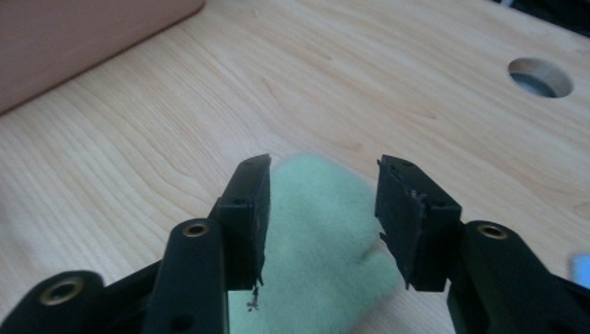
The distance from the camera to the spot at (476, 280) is 0.059 metres.
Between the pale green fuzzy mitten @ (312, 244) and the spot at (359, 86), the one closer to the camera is the pale green fuzzy mitten @ (312, 244).
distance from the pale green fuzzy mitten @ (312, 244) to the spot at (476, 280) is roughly 0.106 metres
